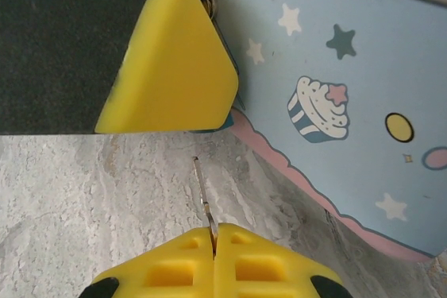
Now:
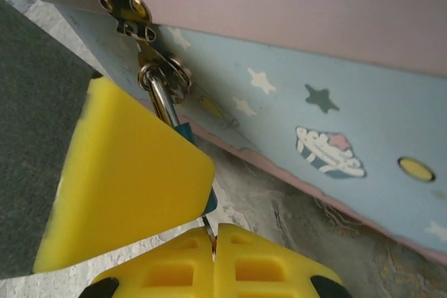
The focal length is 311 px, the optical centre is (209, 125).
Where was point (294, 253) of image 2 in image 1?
on the gripper
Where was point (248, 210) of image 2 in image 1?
[297, 202]
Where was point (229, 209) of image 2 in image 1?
[276, 199]
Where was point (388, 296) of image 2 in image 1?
[435, 293]
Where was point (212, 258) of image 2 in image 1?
moved
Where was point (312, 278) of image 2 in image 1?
on the gripper
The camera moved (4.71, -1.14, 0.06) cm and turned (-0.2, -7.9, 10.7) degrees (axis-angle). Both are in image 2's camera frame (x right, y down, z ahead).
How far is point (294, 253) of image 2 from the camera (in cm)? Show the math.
Same point in image 1: it moves with the camera, so can't triangulate
Estimated depth ~ 7.3 cm
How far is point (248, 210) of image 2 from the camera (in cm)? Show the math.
Same point in image 1: (297, 202)
Lens distortion: small
Corrected for the turn = (297, 202) rotated by (0.2, 7.9, -10.7) degrees = (359, 182)
Shift in x = 359 - 248 = 111 px
Pixels from centre = 359 - 209 = 150 px
Depth = (focal length * move right - pixels from centre * move ahead) / shift = (311 * 4.71 - 150 * 0.06) / 111 = (1464.81 - 9) / 111 = 1455.81 / 111 = 13.1 cm
